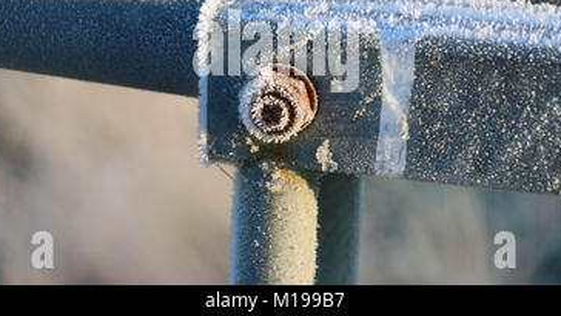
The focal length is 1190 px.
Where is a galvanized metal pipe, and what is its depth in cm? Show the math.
Position in the image: (273, 225)
Opposite edges: (273, 159), (273, 284)
Size in pixels = 284 - 159 = 125 px
True size ≈ 4.0 cm
Depth = focal length × true size / size in pixels = 1190 × 4.0 / 125 = 38.1 cm
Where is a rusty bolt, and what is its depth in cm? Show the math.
Position in the image: (278, 104)
Opposite edges: (247, 130), (307, 77)
Size in pixels = √((307 - 247)² + (130 - 77)²) = 80 px
True size ≈ 2.4 cm
Depth = focal length × true size / size in pixels = 1190 × 2.4 / 80 = 35.7 cm
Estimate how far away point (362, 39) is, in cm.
35.4
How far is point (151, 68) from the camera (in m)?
0.391
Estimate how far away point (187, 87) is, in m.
0.392
